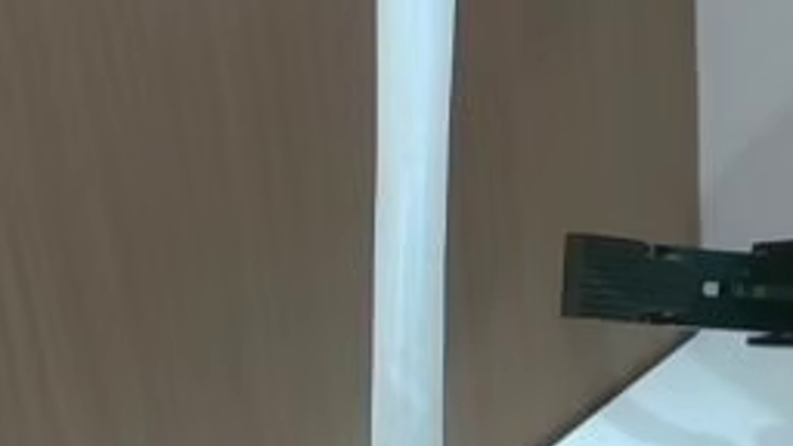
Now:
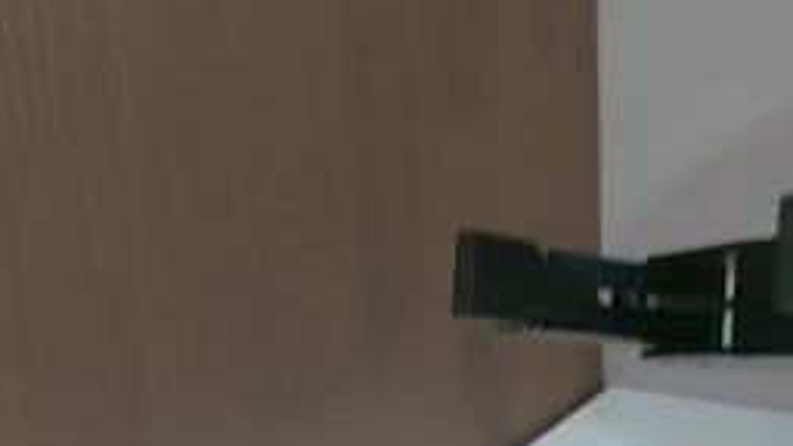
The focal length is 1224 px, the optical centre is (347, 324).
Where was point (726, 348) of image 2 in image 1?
out of view
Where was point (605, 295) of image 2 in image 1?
[711, 288]
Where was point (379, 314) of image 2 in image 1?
[477, 266]
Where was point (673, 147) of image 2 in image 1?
[773, 82]
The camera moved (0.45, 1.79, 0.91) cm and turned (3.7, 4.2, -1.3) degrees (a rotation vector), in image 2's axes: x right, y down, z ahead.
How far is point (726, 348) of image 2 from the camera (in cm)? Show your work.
Match in image 1: out of view, so can't triangulate
Depth by eye ≈ 26.3 cm
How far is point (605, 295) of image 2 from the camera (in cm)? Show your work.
Match in image 1: (711, 288)
Lens distortion: small
Corrected for the turn = (711, 288) rotated by (-3.7, -4.2, 1.3) degrees = (615, 374)
Disparity in y = 374 - 295 = 79 px
Pixels from centre = 374 - 324 = 50 px
Depth = (focal length · move down - pixels from centre · move ahead) / disparity = (1224 · 1.79 - 50 · 0.91) / 79 = (2190.96 - 45.5) / 79 = 2145.46 / 79 = 27.2 cm
